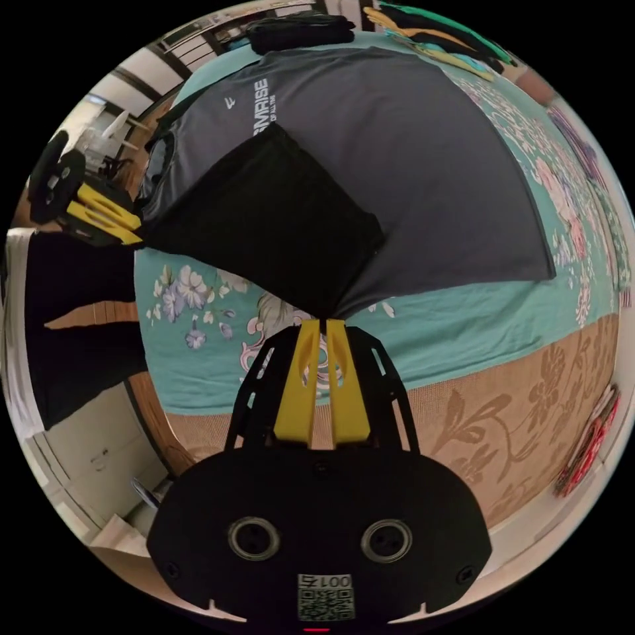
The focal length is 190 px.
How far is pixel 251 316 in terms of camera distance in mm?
245

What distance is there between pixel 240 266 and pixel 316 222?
11.6 cm

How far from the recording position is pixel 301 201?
0.213 meters

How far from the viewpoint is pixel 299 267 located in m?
0.226

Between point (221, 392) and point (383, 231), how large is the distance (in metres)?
0.331

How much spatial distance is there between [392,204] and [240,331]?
27.1cm

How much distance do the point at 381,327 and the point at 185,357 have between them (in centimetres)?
30.4

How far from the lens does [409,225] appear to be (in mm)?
208

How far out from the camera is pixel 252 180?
208 mm

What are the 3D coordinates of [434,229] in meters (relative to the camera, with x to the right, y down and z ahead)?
(0.157, -0.131, 0.206)

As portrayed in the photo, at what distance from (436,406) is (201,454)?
0.453 metres

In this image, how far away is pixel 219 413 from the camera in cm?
26.6

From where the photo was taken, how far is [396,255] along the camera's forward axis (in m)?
0.216

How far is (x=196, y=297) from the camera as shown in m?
0.246

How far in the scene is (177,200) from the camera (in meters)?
0.215

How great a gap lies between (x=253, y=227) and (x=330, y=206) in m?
0.105

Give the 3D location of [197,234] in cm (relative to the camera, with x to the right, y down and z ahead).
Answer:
(-18.1, -13.5, 22.4)

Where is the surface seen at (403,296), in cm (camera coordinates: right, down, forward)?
(11.1, -3.8, 22.7)
